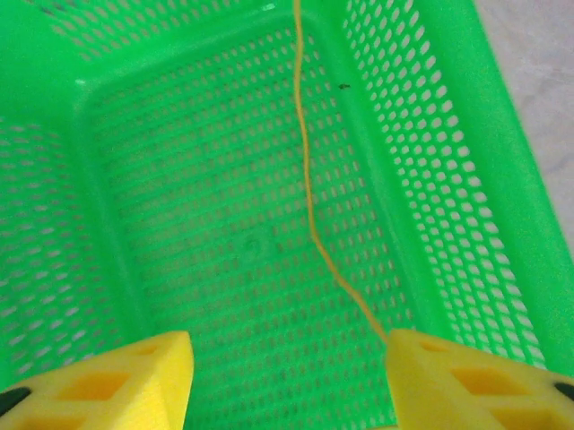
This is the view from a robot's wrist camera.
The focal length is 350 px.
Query: what depth is the spot at (237, 29) at
Result: The camera is 23.9 centimeters from the spot at (237, 29).
Query: What distance is the spot at (430, 186) from the camera at?
Result: 19.1 centimeters from the camera.
Query: Where along the depth axis is the spot at (384, 17), counting from the camera?
Result: Depth: 18.1 centimeters.
Query: I want to know how far the spot at (277, 193) is from the camera.
Result: Approximately 23.9 centimeters.
Query: Quick one: how much further out is the spot at (170, 102) than the spot at (57, 228)?
Result: I'd say 3.5 centimeters.
